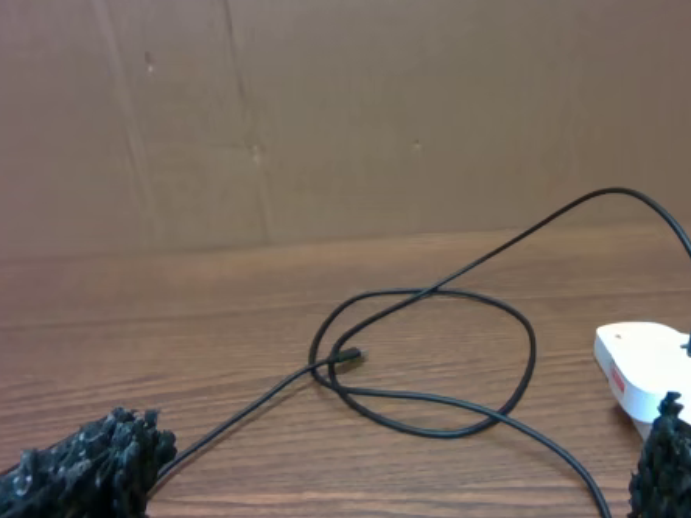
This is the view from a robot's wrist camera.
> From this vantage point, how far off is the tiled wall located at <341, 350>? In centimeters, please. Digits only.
not visible
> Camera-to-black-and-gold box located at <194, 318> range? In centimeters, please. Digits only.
not found
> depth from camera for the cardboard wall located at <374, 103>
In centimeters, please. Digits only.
57
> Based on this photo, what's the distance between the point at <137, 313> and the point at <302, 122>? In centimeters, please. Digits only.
27
